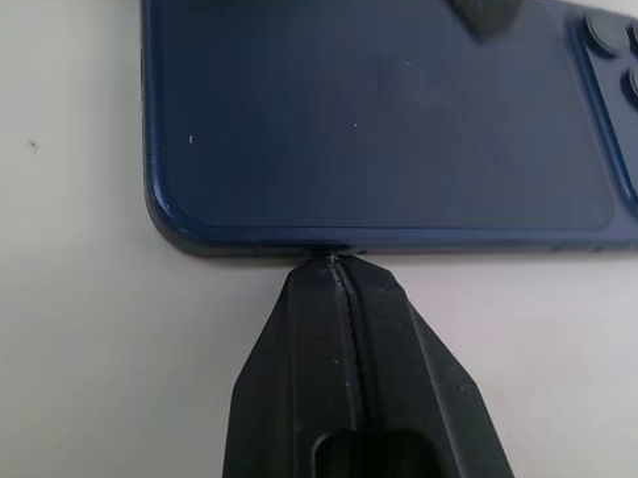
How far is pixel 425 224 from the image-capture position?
106 millimetres

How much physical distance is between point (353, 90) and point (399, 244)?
3.4 cm

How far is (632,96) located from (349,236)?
107mm

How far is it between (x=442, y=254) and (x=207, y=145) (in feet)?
0.18

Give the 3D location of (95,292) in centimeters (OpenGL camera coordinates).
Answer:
(-3.9, -1.0, -8.9)

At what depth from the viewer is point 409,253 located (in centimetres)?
10.8

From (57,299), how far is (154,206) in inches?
0.92

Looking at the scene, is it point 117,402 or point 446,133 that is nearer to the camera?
point 117,402

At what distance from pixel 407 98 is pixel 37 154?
0.07 metres

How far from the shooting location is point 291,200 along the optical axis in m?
0.10

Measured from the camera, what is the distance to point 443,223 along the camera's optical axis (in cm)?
10.8

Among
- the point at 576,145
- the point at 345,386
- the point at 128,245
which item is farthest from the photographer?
the point at 576,145

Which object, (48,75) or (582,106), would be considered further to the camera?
(582,106)

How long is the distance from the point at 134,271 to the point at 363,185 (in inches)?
1.82

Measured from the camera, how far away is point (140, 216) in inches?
3.75

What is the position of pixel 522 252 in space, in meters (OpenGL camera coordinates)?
(0.048, -0.003, -0.125)

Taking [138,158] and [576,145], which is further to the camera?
[576,145]

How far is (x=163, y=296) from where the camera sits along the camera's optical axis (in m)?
0.09

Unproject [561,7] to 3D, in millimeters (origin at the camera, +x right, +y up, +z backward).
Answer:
(68, 65, -150)

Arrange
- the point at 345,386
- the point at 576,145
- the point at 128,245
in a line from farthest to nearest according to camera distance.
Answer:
the point at 576,145
the point at 128,245
the point at 345,386

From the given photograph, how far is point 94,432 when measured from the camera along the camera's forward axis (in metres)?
0.08

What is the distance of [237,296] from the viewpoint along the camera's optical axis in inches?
3.72

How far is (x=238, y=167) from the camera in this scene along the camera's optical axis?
0.10 m
